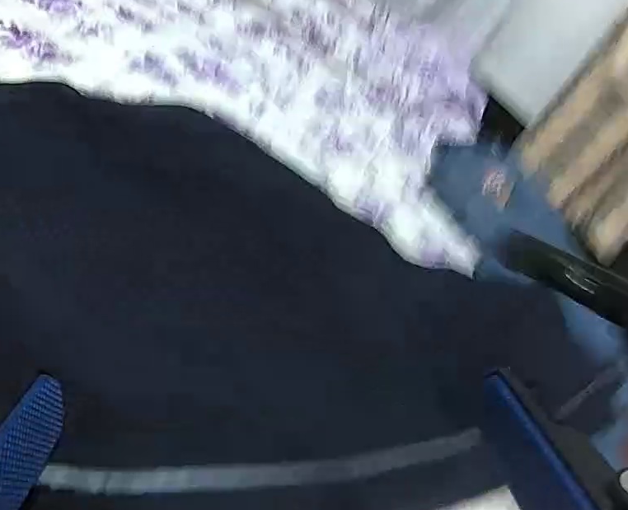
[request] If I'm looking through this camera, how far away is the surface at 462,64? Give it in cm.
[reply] 98.7 cm
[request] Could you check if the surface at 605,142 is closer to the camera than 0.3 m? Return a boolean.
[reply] false
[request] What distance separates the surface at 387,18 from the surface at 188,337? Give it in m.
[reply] 0.882 m
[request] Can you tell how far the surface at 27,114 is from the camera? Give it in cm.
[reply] 17.7 cm
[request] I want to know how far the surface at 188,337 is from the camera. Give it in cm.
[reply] 16.5 cm
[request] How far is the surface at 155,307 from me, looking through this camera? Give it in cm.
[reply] 16.4 cm
